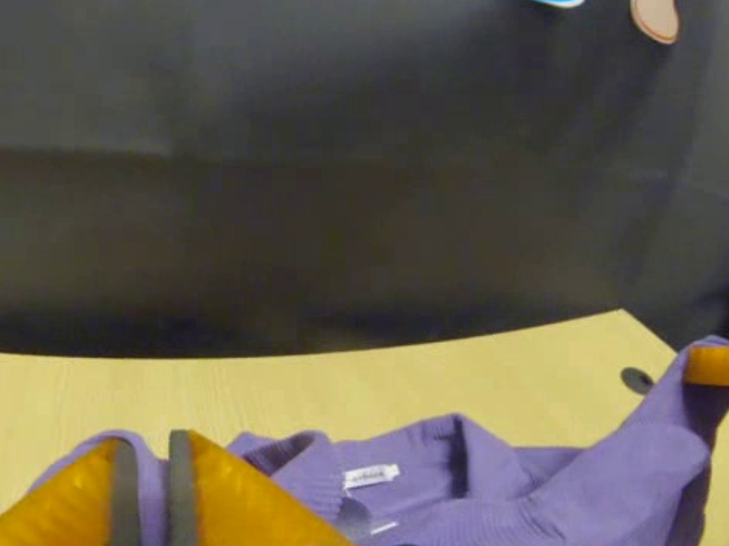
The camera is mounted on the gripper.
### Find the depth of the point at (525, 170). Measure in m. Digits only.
0.530

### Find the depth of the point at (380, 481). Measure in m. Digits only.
0.351

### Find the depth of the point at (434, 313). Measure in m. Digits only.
0.591

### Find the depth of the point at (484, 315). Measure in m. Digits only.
0.630

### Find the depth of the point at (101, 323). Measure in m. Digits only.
0.434

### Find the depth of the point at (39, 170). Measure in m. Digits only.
0.338

